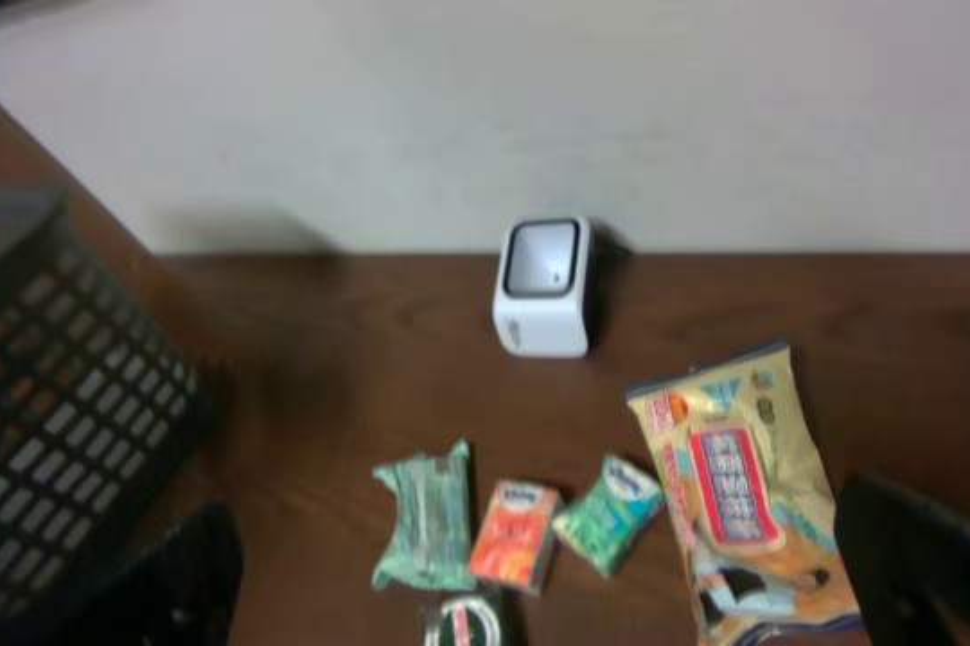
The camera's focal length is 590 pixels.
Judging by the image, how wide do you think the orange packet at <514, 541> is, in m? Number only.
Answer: 0.055
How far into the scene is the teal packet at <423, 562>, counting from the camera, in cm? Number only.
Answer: 43.4
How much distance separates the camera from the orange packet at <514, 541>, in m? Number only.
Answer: 0.425
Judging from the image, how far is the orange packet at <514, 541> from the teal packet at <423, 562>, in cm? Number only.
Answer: 7.2
